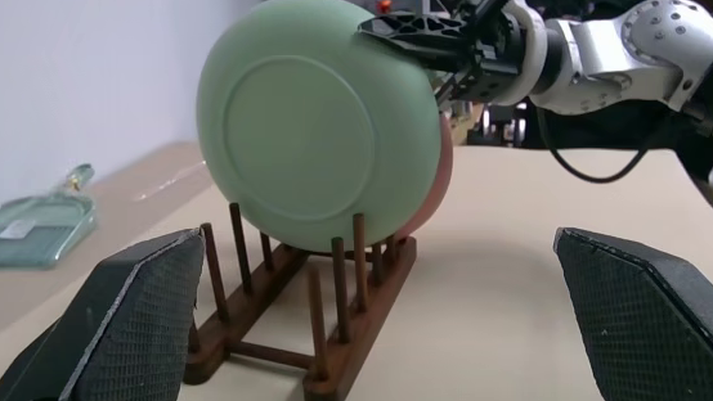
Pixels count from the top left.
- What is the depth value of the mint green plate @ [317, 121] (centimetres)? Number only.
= 33.0
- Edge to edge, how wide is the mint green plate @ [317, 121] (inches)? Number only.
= 6.9
